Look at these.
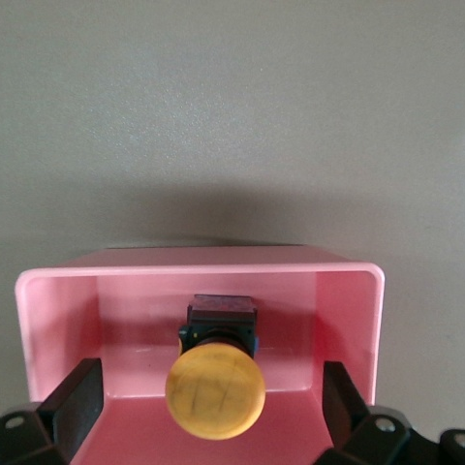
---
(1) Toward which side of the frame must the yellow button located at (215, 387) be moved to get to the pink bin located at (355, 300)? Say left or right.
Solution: right
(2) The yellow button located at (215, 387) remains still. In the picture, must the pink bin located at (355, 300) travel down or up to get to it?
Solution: down
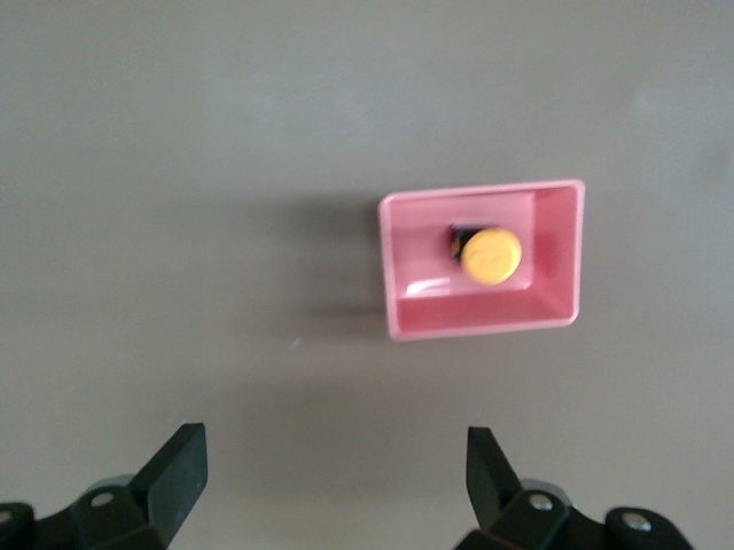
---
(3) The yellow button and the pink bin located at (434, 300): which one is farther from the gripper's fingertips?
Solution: the pink bin
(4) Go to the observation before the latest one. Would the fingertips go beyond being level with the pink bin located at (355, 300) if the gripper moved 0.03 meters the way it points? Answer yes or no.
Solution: yes
